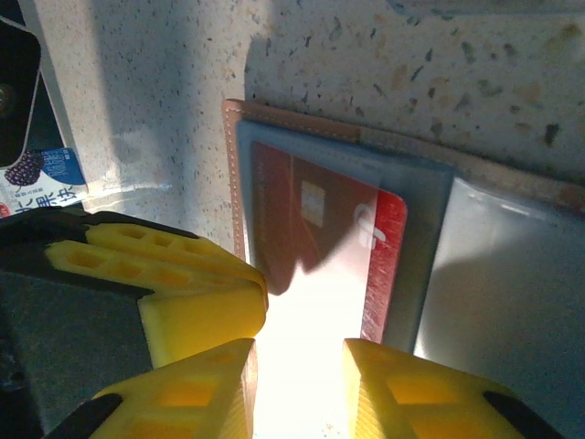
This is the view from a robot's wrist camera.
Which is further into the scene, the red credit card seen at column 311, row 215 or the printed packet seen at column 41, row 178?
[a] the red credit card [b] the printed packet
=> b
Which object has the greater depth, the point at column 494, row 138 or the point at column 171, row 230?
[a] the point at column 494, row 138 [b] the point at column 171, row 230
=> b
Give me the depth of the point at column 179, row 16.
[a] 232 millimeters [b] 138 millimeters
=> b
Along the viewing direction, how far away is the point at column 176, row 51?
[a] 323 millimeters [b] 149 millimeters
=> b
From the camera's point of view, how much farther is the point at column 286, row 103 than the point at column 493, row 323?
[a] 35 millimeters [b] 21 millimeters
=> a
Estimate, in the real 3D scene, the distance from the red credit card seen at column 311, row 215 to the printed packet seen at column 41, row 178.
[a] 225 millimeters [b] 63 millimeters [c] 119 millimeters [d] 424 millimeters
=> d
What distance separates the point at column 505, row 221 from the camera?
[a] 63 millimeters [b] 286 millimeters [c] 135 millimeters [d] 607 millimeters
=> a
